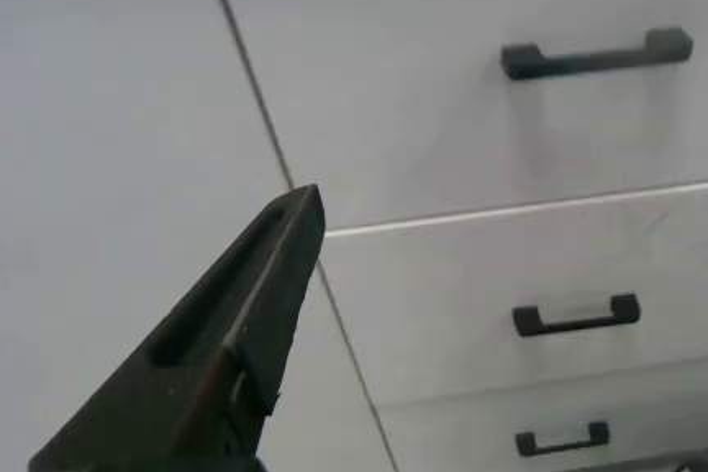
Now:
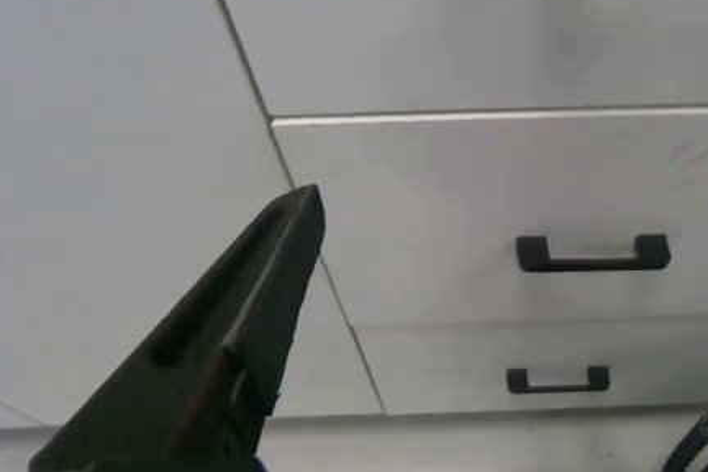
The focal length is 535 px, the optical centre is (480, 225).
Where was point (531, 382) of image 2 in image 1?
[539, 444]
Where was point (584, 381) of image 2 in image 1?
[586, 437]
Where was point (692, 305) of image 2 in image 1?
[668, 352]
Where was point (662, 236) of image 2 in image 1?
[632, 295]
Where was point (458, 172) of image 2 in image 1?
[458, 262]
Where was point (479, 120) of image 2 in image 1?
[472, 220]
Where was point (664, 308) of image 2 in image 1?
[645, 358]
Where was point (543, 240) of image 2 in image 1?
[535, 308]
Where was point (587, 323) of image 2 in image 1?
[581, 380]
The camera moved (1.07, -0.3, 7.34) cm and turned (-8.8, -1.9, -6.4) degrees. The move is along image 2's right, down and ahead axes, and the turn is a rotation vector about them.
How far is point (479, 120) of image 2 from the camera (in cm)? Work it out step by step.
Same point in image 1: (472, 220)
Lens distortion: small
Without the rotation = (472, 220) rotated by (8.8, 1.9, 6.4) degrees = (495, 137)
Parallax in y = 137 - 120 = 17 px
Pixels from centre = 137 - 225 = -88 px
Depth = (focal length * move down - pixels from centre * move ahead) / parallax = (535 * (-0.3) - (-88) * 7.34) / 17 = (-160.5 - (-645.92)) / 17 = 485.42 / 17 = 28.6 cm
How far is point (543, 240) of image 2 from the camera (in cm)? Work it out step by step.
Same point in image 1: (535, 308)
Lens distortion: small
Without the rotation = (535, 308) rotated by (8.8, 1.9, 6.4) degrees = (547, 232)
Parallax in y = 232 - 240 = -8 px, too small to triangulate
Depth ~ 35.6 cm
